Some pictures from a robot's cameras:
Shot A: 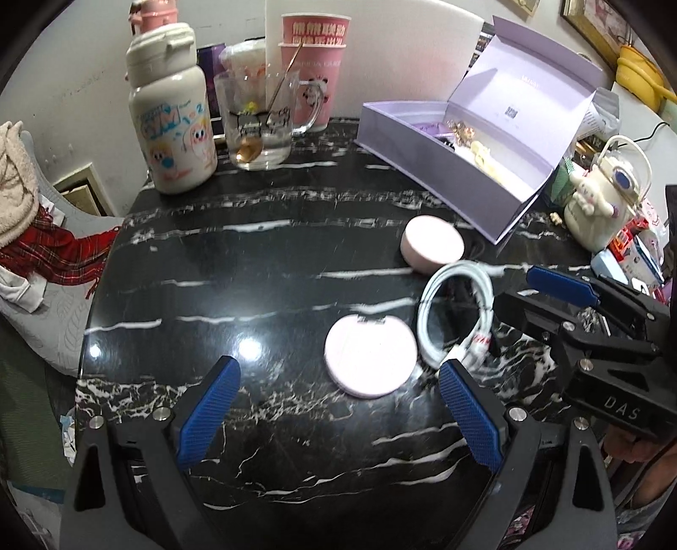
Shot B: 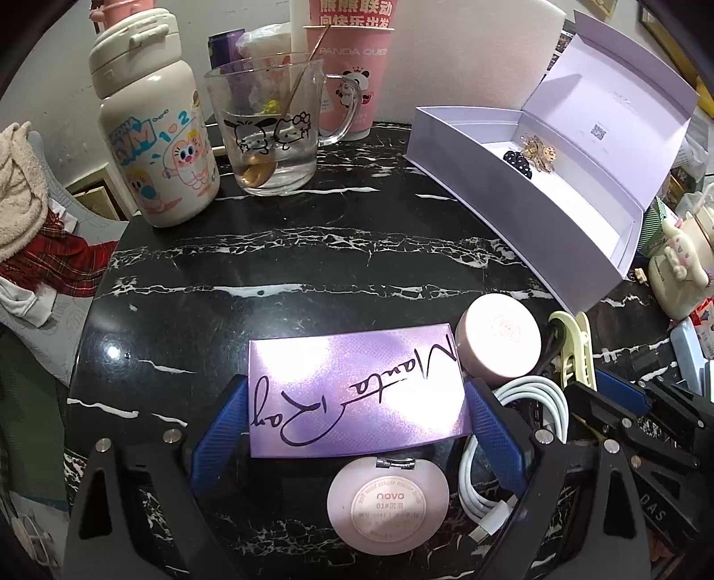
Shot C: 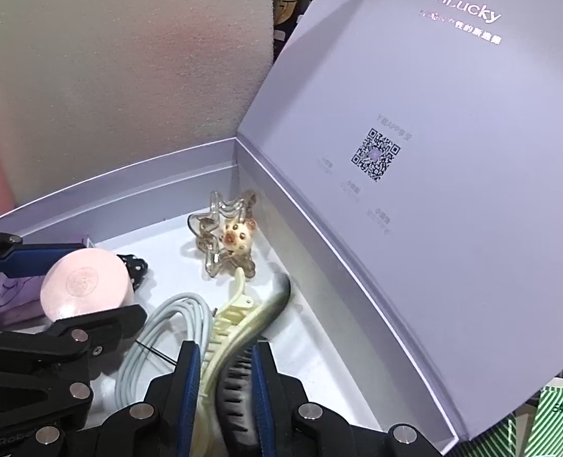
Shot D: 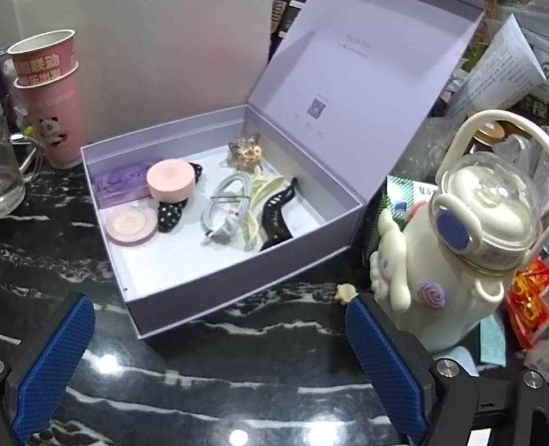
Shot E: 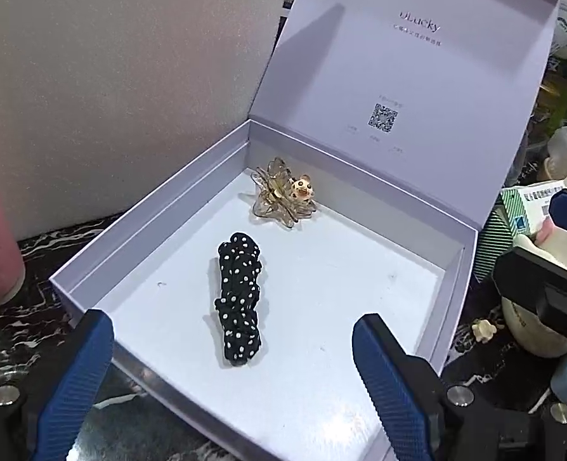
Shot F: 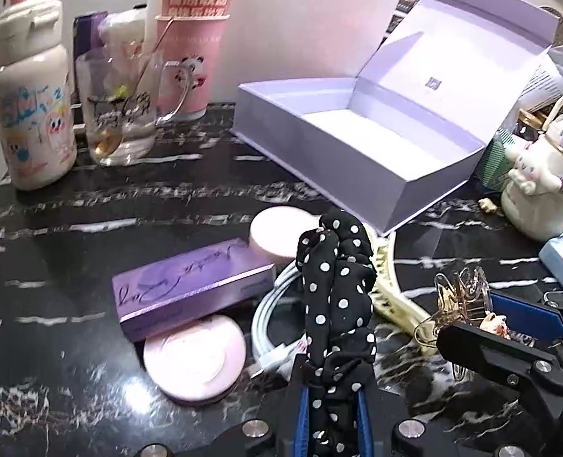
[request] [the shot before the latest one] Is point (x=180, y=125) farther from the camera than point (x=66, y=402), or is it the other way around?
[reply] Point (x=180, y=125), it's more distant.
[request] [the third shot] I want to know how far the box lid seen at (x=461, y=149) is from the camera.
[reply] The box lid seen at (x=461, y=149) sits about 0.102 metres away.
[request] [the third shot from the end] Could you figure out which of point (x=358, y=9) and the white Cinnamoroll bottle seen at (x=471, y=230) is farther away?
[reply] Point (x=358, y=9) sits farther back.
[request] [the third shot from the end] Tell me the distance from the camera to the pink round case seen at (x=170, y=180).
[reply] It's 0.332 metres away.
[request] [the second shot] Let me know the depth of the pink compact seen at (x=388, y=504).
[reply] About 0.095 metres.
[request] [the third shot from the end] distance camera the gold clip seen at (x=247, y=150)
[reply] It's roughly 0.402 metres from the lens.
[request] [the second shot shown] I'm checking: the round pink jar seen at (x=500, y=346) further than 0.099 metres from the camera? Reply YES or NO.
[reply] YES
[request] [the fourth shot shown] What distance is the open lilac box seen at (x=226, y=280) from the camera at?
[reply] It's roughly 0.261 metres from the lens.
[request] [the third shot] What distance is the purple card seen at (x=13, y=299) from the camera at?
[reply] Looks like 0.147 metres.
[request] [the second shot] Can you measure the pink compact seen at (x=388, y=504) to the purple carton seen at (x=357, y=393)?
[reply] Best guess: 0.055 metres.
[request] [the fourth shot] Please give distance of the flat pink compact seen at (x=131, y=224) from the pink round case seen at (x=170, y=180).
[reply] Just about 0.061 metres.
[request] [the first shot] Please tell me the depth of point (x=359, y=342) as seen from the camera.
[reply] That's 0.150 metres.
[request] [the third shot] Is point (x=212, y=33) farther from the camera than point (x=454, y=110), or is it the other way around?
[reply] point (x=212, y=33)
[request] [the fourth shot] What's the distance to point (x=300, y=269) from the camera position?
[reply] 0.321 metres, roughly.
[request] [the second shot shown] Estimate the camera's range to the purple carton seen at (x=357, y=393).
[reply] The purple carton seen at (x=357, y=393) sits about 0.102 metres away.
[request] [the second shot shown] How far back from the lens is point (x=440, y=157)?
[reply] That's 0.211 metres.
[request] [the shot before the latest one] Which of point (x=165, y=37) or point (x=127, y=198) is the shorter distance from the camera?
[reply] Point (x=165, y=37), it seems.
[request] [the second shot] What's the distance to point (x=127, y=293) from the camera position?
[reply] Roughly 0.153 metres from the viewpoint.
